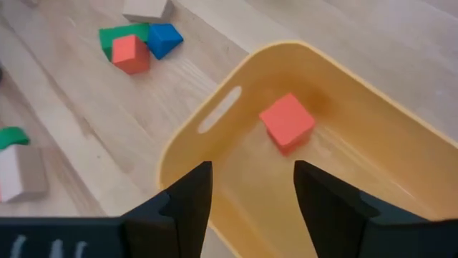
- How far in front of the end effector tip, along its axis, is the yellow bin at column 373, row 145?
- 7.1 cm
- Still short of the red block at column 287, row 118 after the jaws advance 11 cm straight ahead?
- no
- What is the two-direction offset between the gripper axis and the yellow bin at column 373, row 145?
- right: 10.2 cm / down: 2.0 cm
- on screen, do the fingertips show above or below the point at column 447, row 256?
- above
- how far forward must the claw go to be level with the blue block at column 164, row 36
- 18.6 cm
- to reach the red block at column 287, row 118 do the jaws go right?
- yes
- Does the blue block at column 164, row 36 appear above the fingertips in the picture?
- yes
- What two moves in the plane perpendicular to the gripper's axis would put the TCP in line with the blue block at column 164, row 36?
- left: 8.5 cm / up: 6.2 cm
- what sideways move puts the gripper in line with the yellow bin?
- right: 10.2 cm
